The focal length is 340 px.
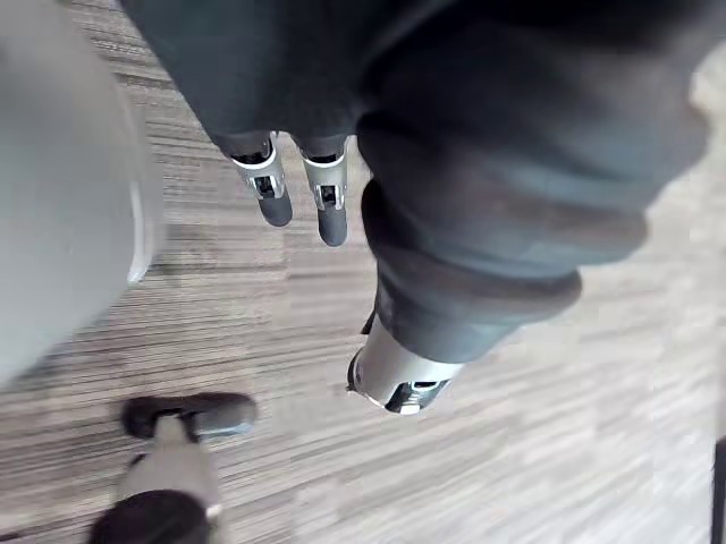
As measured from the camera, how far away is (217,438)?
54.5 centimetres

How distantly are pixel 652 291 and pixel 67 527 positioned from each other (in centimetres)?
157.6

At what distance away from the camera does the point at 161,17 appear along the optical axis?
0.211 ft

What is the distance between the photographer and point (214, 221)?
526mm

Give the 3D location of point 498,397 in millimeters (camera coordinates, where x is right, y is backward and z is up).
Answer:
(306, -851, -282)

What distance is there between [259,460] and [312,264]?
1.135 feet

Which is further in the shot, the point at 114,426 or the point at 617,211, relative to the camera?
the point at 114,426

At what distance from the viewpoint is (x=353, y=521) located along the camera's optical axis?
679 mm

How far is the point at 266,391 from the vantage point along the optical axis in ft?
1.90

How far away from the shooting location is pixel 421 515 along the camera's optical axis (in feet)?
2.49

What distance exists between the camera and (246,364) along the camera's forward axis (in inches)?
22.15

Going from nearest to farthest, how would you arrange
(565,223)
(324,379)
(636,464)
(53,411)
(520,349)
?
1. (565,223)
2. (53,411)
3. (324,379)
4. (520,349)
5. (636,464)

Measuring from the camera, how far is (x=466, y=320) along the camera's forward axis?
0.260 ft

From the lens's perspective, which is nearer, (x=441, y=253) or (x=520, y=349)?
(x=441, y=253)

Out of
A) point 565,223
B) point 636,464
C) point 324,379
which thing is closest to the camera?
point 565,223

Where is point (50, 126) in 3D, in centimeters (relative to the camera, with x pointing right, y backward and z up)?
(-15.2, -15.8, 7.4)

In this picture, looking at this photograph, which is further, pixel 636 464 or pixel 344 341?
pixel 636 464

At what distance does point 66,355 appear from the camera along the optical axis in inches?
17.85

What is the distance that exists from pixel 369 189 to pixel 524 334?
0.90m

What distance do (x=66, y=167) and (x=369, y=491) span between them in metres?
0.72

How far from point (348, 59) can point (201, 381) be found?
1.891 feet

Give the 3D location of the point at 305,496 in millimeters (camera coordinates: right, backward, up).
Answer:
(-127, -627, -391)
